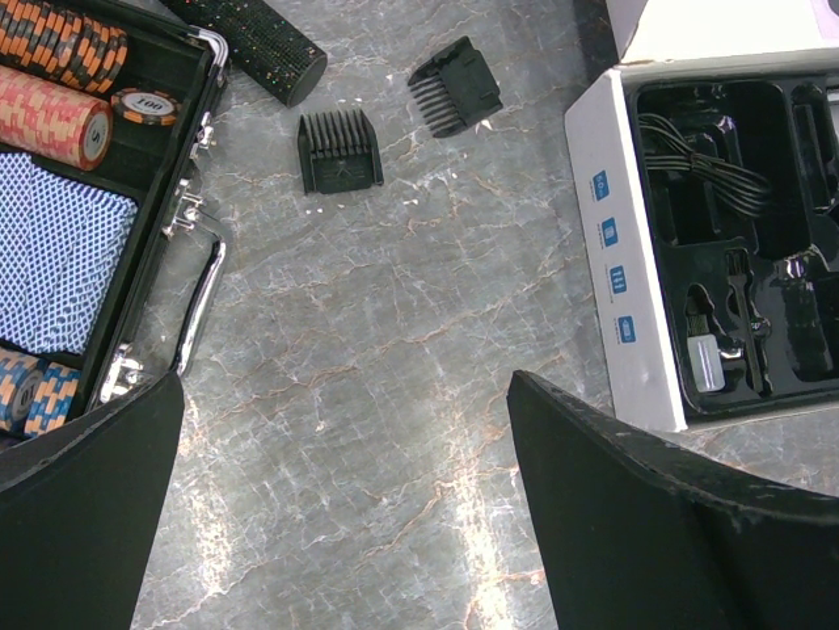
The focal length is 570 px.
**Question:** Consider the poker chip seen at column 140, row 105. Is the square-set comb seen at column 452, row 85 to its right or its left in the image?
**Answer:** Right.

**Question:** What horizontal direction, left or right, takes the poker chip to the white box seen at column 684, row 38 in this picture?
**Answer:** Right.

